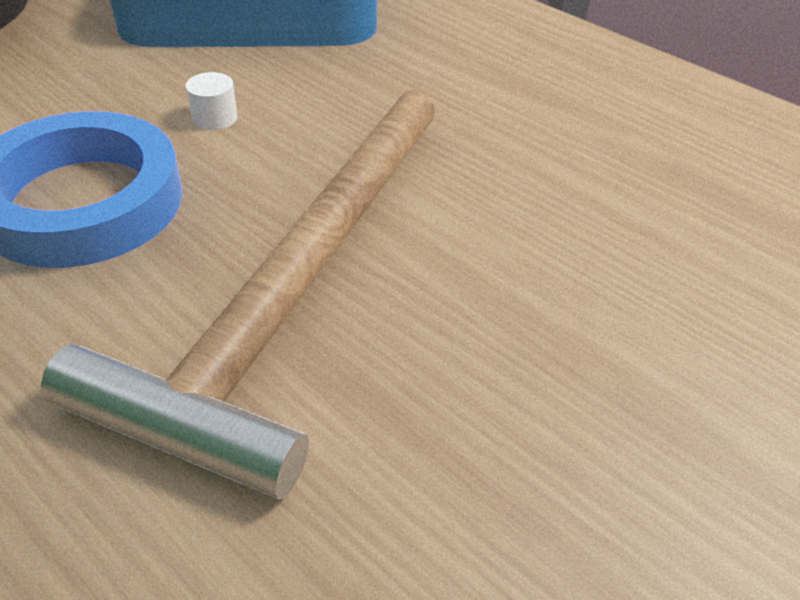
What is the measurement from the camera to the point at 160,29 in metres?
0.542

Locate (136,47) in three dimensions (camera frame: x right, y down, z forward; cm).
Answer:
(-19.1, -18.3, 55.0)

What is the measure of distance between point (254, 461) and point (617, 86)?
388 millimetres

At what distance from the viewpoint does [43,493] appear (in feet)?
0.978

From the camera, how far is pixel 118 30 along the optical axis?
55.6cm

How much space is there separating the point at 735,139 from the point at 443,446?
31.3cm

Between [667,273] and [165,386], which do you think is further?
[667,273]

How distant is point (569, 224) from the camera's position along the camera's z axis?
426mm

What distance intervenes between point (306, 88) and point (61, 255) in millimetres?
212

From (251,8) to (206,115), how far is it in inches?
4.45

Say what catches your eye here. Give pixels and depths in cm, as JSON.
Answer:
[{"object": "hammer", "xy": [239, 337], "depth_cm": 32.7}, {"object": "cylinder", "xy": [212, 101], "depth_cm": 46.5}]

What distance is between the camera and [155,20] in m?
0.537

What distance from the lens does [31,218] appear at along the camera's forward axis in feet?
1.236

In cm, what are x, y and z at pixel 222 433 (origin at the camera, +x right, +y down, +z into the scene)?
(-6.8, 5.1, 29.0)

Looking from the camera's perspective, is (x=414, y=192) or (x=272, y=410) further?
(x=414, y=192)

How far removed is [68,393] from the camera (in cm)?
30.7

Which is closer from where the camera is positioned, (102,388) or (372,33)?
(102,388)

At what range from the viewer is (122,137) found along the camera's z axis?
1.423 feet
